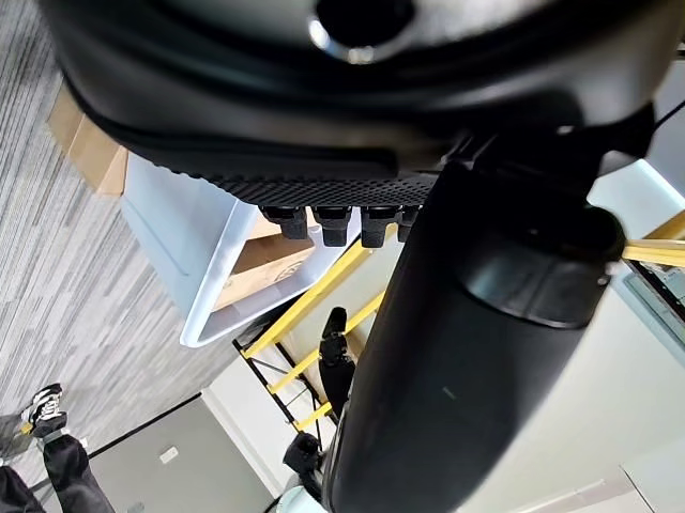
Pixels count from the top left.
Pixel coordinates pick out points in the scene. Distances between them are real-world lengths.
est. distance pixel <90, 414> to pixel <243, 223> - 2151 millimeters
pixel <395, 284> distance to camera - 73 millimeters
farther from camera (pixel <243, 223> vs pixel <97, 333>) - pixel <97, 333>
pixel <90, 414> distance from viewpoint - 1816 millimeters
